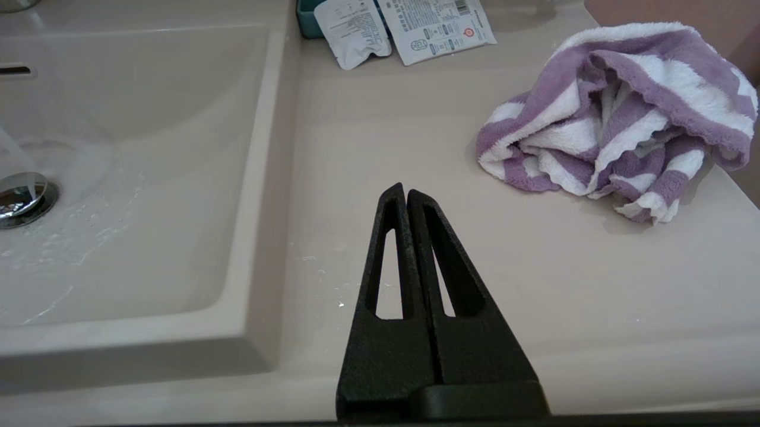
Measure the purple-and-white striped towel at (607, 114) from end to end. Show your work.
True span ~ 13.3 cm
Edge pixels: (550, 57), (683, 191)
Span in the image = sqrt((683 - 550)**2 + (191 - 57)**2) = 189 px
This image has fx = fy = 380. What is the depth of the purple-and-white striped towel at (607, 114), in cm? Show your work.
Distance = focal length * true span / span in the image = 380 * 13.3 / 189 = 26.7 cm
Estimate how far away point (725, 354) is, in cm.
22.4
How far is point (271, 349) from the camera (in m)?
0.222
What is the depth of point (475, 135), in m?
0.337
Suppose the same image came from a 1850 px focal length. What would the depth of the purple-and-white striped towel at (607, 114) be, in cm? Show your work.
Distance = focal length * true span / span in the image = 1850 * 13.3 / 189 = 130.2 cm
